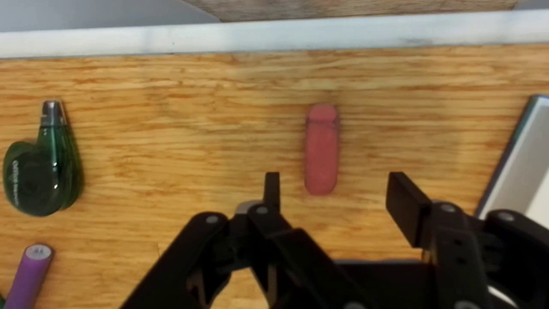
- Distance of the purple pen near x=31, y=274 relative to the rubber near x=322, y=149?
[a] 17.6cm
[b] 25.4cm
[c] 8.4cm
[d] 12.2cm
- [b]
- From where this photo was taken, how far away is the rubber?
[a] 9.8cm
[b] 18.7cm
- [b]
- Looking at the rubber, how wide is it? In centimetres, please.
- 2.0cm
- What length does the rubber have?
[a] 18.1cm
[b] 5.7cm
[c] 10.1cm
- [b]
